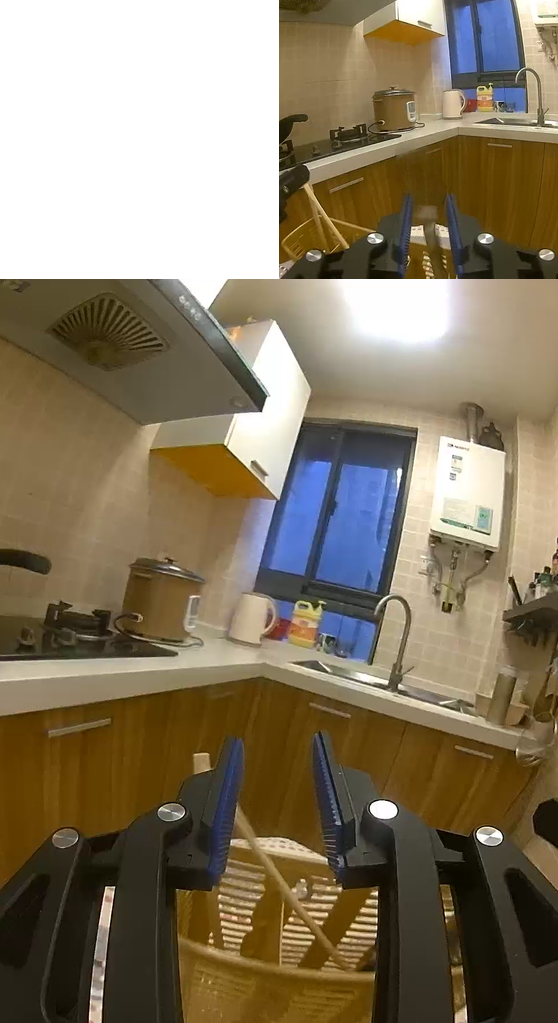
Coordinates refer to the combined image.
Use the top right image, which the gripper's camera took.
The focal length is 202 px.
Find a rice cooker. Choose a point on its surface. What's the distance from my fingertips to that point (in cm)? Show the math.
Where the fingertips would meet: pixel (432, 207), depth ≈ 12.9 cm
Rice cooker: pixel (394, 109), depth ≈ 114.5 cm
Ahead = object depth - fingertip depth = 114.5 - 12.9 = 101.6 cm
Right of the fingertips ≈ -21.1 cm
Down from the fingertips ≈ -28.1 cm
Total distance = sqrt(ahead^2 + right^2 + down^2) = sqrt(101.6^2 + (-21.1)^2 + (-28.1)^2) = 107.5 cm
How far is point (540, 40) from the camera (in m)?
1.217
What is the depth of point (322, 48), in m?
1.009
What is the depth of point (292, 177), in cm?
14.8
